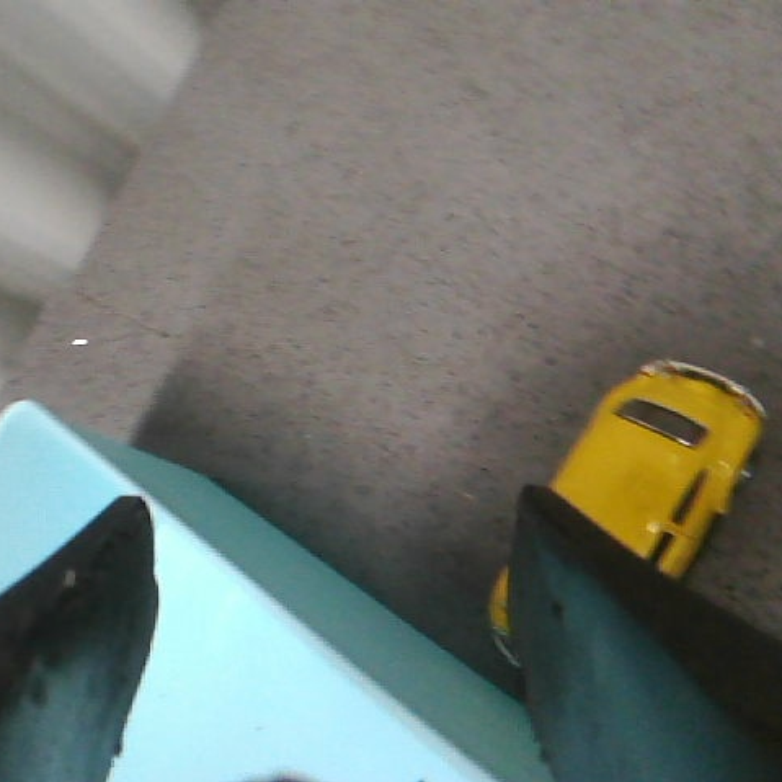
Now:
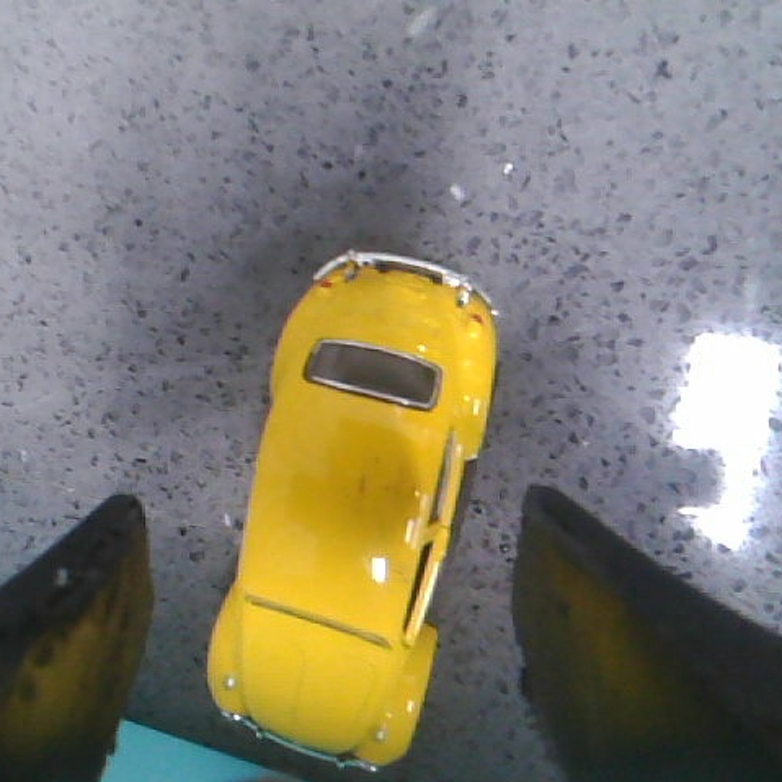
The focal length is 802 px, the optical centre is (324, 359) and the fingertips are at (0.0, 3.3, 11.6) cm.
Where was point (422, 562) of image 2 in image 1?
[661, 543]
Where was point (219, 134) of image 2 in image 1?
[602, 284]
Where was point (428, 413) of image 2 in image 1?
[691, 450]
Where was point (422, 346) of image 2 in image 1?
[700, 416]
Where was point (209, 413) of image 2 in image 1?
[539, 448]
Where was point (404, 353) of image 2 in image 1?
[686, 415]
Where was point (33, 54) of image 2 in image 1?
[503, 225]
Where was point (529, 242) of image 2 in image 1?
out of view
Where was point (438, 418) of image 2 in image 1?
[697, 450]
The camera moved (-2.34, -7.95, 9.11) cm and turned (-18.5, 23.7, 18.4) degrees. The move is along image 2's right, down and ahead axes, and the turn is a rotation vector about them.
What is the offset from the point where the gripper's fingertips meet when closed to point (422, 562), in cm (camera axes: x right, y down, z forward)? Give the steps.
Same point in image 1: (661, 543)
Lens distortion: small
Corrected for the turn = (661, 543) rotated by (18.5, -23.7, -18.4) degrees = (310, 223)
Parallax in y = 223 − 562 = -339 px
Pixels from centre = 223 − 359 = -136 px
Depth = (focal length × move down − pixels from centre × move ahead) ÷ parallax = (802 × (-7.95) − (-136) × 9.11) ÷ (-339) = (-6375.9 − (-1238.96)) ÷ (-339) = -5136.94 ÷ (-339) = 15.2 cm
Right of the camera = (x − centre x) × depth ÷ focal length = (422 − 324) × 15.2 ÷ 802 = 1.9 cm
Down from the camera = (y − centre y) × depth ÷ focal length = (562 − 359) × 15.2 ÷ 802 = 3.8 cm
Offset = (right, down, depth) − fingertips = (1.9, 3.8, 15.2) − (0.0, 3.3, 11.6) = (1.9, 0.5, 3.6) cm
Between the fingers? no
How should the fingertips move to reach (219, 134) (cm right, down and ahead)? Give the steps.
Same point in image 1: (602, 284)
Lens distortion: small
Corrected for the turn = (602, 284) rotated by (18.5, -23.7, -18.4) degrees = (189, -21)
Parallax in y = -21 − 134 = -155 px
Pixels from centre = -21 − 359 = -380 px
Depth = (focal length × move down − pixels from centre × move ahead) ÷ parallax = (802 × (-7.95) − (-380) × 9.11) ÷ (-155) = (-6375.9 − (-3461.8)) ÷ (-155) = -2914.1 ÷ (-155) = 18.8 cm
Right of the camera = (x − centre x) × depth ÷ focal length = (219 − 324) × 18.8 ÷ 802 = -2.5 cm
Down from the camera = (y − centre y) × depth ÷ focal length = (134 − 359) × 18.8 ÷ 802 = -5.3 cm
Offset = (right, down, depth) − fingertips = (-2.5, -5.3, 18.8) − (0.0, 3.3, 11.6) = (-2.5, -8.6, 7.2) cm
Between the fingers? no
